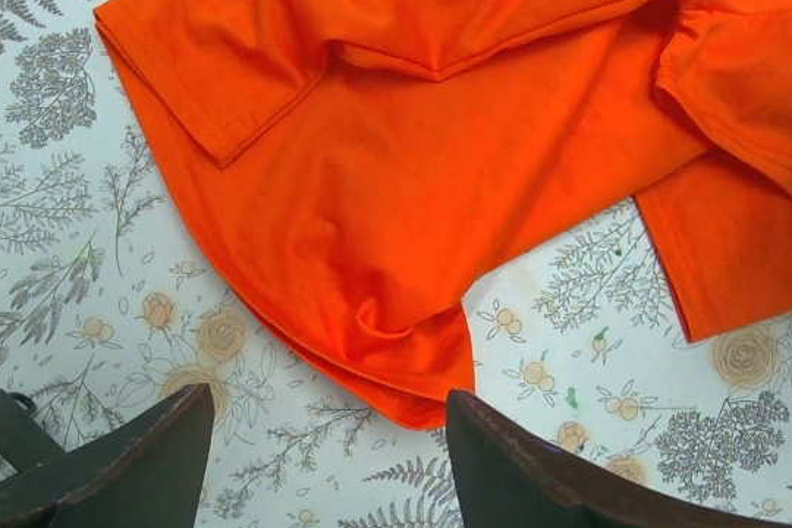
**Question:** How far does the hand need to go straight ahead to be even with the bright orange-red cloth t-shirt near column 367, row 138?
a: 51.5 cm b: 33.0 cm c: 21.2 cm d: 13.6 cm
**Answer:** c

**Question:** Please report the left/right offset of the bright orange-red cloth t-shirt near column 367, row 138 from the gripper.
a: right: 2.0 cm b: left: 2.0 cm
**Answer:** a

